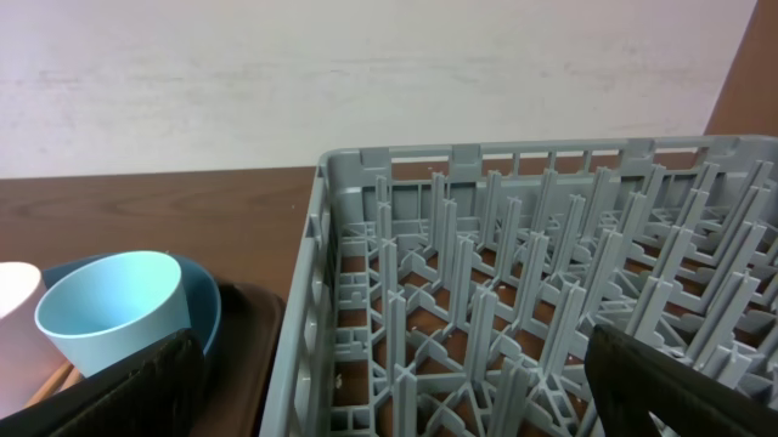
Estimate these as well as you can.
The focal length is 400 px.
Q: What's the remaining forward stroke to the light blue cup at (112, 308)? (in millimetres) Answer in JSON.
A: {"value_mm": 146}
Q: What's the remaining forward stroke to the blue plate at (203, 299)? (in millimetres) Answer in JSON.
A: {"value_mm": 174}
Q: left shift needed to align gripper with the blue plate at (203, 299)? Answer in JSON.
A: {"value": true}
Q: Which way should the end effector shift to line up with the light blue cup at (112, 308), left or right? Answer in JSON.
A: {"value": "left"}
